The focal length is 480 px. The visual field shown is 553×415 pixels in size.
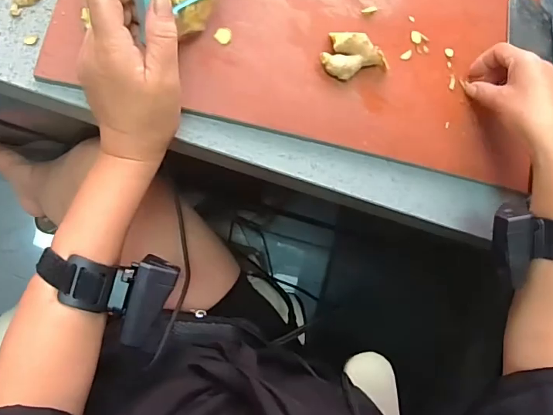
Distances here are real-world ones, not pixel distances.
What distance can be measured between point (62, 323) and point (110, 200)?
94 mm

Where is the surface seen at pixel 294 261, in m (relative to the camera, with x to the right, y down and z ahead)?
(0.051, 0.149, 1.295)

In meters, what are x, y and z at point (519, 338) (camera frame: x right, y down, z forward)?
(0.219, 0.122, 0.378)

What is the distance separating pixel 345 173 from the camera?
41.0 centimetres

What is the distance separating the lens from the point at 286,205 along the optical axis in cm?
115.8

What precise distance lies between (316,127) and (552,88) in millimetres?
216

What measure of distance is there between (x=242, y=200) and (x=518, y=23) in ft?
2.67

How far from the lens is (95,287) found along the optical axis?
311 mm

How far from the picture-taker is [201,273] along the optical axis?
0.53 m

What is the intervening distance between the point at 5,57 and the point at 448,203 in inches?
16.61

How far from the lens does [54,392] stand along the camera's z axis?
292mm

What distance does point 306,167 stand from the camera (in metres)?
0.40

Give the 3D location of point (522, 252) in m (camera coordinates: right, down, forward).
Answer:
(0.204, 0.041, 0.355)

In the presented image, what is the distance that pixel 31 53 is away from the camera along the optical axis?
13.14 inches

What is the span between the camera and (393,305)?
43.02 inches

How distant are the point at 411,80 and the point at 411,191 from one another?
106 millimetres

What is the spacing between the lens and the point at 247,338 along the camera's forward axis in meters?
0.50
